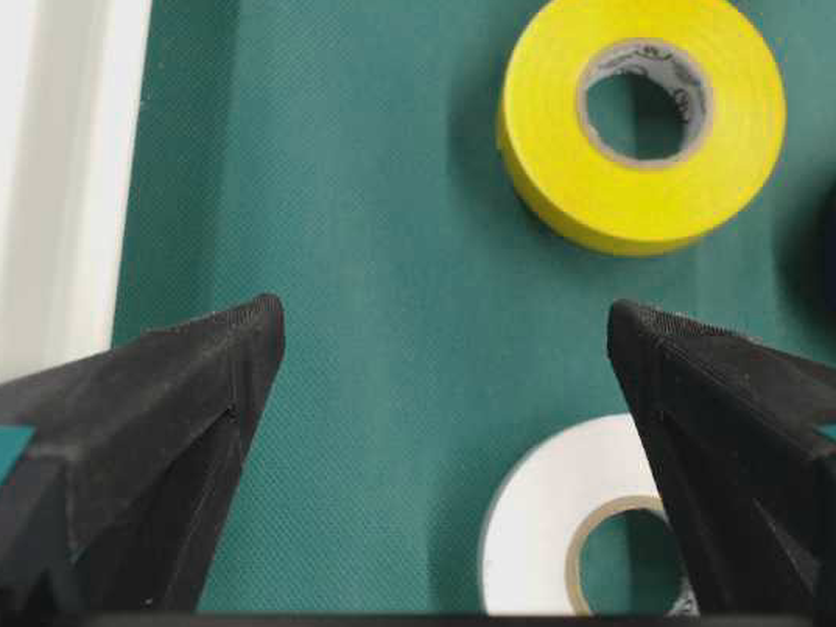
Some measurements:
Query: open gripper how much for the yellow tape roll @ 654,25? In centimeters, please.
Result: The yellow tape roll @ 654,25: about 7.7 centimeters.
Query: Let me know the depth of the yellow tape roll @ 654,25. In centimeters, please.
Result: 26.3 centimeters or so.
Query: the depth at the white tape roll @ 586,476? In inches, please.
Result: 9.4 inches.
